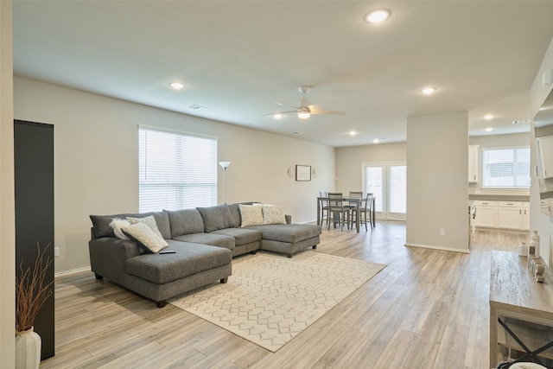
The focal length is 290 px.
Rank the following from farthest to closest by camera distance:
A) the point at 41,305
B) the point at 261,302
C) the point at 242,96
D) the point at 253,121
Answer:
the point at 253,121, the point at 242,96, the point at 261,302, the point at 41,305

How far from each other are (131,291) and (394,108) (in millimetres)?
4908

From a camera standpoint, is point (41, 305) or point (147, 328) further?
point (147, 328)

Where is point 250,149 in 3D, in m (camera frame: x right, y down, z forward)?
(-0.64, -0.84, 7.09)

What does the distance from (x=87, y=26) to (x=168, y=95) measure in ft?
6.42

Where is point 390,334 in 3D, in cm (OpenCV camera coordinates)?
(99, 130, 255)

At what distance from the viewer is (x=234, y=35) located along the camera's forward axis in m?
2.57

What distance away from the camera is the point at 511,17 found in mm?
2270

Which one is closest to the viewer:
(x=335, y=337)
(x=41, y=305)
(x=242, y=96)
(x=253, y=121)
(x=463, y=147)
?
(x=41, y=305)

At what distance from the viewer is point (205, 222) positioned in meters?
5.14

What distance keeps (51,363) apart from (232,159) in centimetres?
489

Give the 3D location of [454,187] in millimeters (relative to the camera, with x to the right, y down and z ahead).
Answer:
(3286, 64, 5426)

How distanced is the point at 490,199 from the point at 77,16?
8.94 m

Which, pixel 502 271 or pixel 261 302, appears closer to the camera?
pixel 502 271

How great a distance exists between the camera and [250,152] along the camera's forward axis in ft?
23.3

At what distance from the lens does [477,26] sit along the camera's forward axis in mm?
2393

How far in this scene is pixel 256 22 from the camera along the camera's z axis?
2.35 meters

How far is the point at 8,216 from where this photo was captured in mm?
1558

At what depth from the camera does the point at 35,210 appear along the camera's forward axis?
6.95 feet

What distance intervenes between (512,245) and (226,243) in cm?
562

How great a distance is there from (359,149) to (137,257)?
8762mm

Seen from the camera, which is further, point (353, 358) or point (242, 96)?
point (242, 96)

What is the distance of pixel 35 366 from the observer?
188cm
